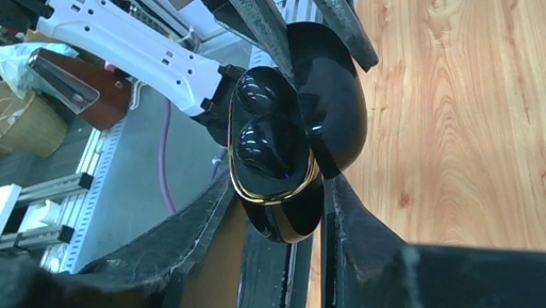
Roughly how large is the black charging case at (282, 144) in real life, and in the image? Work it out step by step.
Physical span ≈ 5.0 cm
Opposite edges: (245, 209), (341, 43)
Span in pixels = √((341 - 245)² + (209 - 43)²) = 192 px
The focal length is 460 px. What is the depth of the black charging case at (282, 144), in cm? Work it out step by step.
Distance from the camera = focal length · physical span / span in pixels = 460 · 5.0 / 192 = 12.0 cm
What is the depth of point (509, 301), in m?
0.031
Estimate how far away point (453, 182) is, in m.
0.478
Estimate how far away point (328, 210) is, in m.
0.104
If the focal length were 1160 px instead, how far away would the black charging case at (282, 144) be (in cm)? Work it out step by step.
Distance from the camera = focal length · physical span / span in pixels = 1160 · 5.0 / 192 = 30.2 cm
